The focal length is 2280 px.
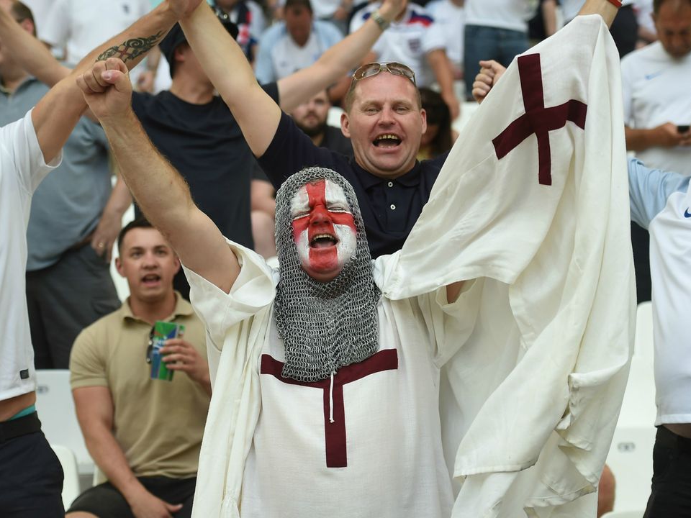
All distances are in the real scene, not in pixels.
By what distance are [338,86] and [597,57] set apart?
10437 millimetres

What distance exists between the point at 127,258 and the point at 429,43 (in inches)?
297

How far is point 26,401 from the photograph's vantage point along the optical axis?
25.3 feet

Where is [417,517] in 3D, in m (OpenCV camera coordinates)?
(0.21, 0.76, 6.74)

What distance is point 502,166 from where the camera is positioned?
271 inches

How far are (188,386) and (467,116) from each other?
320 inches

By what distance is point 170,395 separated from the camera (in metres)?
9.84

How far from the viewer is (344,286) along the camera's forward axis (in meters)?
7.12

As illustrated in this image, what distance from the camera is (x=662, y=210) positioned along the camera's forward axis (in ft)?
26.2

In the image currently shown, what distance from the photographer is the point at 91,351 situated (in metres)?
10.0

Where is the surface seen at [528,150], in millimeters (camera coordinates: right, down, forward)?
(550, -326, 6854)

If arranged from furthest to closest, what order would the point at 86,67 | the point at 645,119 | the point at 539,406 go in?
the point at 645,119
the point at 86,67
the point at 539,406

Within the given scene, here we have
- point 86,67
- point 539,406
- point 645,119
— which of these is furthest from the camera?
point 645,119

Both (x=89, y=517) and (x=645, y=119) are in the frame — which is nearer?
(x=89, y=517)

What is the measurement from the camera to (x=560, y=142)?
6.74 m

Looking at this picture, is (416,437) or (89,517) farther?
(89,517)

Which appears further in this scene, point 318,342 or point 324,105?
point 324,105

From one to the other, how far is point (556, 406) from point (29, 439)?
6.66 feet

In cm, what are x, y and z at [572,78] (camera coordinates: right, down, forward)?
(67, -53, 669)

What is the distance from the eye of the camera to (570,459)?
660cm

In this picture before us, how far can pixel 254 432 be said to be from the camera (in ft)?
22.7

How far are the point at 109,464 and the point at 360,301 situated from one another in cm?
280

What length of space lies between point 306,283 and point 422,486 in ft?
2.55
